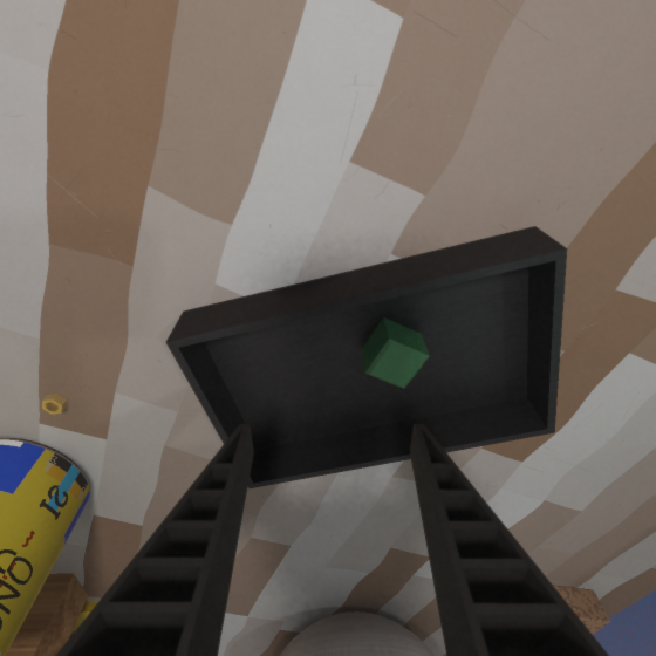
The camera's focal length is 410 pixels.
[request] Work out whether the cube at 394,353 or the nut at 53,407 is the more distant one.
1) the cube
2) the nut
[reply] 2
[request] Straight-line distance, the cube at 394,353 to the block at 50,617?
1) 55.3 cm
2) 31.3 cm
[reply] 2
[request] Need to know the nearer one: the block at 50,617 or the tray at 359,412.
1) the tray
2) the block
[reply] 1
